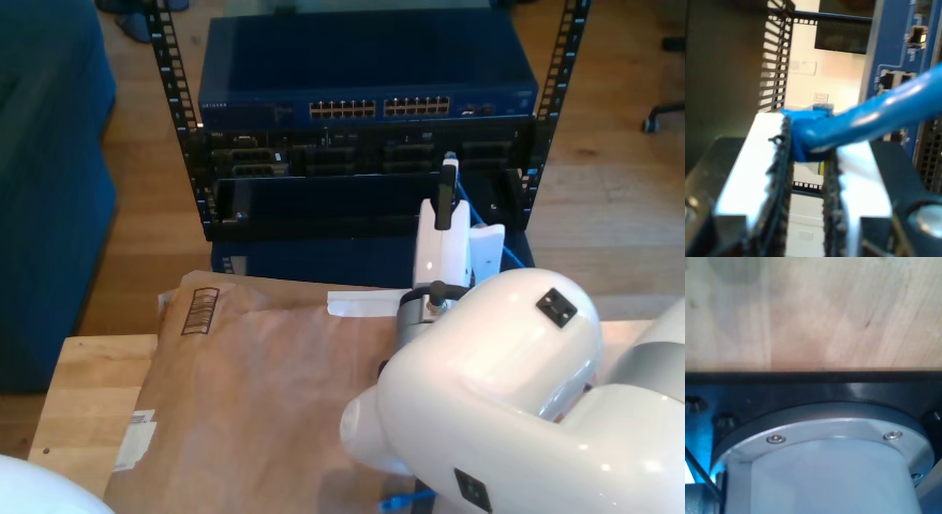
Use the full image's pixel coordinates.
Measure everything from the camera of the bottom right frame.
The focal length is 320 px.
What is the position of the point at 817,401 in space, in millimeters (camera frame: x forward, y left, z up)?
(137, -2, -7)

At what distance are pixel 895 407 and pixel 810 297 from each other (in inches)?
2.73

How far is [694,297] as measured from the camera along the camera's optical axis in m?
0.097

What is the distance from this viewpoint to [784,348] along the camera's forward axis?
11.8 centimetres

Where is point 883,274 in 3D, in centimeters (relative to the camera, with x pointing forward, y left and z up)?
(9.8, -2.1, 3.3)

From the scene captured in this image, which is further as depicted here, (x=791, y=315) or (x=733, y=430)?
(x=733, y=430)

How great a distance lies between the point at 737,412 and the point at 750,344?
0.036 m

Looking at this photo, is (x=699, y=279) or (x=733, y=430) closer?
(x=699, y=279)

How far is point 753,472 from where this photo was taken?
14.7 cm

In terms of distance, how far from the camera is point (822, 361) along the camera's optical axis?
126 mm

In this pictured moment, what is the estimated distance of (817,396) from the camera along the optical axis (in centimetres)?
13.5

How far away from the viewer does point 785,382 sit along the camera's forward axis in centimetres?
12.7

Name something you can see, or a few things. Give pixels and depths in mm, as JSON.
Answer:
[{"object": "black mounting plate", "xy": [811, 388], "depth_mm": 130}]

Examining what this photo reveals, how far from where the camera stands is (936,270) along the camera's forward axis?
99 mm

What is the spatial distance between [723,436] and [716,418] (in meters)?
0.012

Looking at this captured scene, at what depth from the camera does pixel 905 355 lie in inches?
5.06

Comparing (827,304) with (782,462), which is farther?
(782,462)
